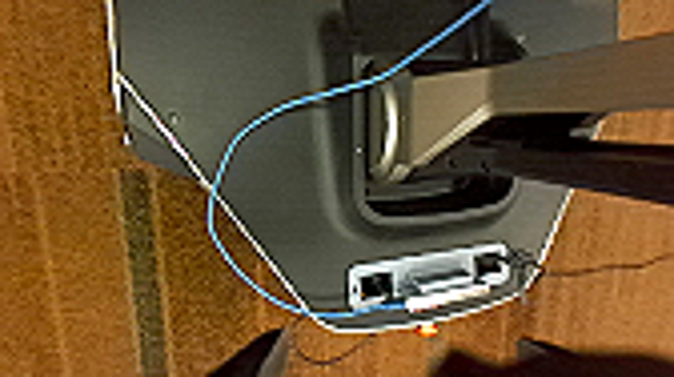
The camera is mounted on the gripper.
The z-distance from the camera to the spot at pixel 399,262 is 17.1 inches.
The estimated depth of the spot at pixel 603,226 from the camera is 39.3 inches.
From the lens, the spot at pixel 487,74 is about 9.5 inches away.
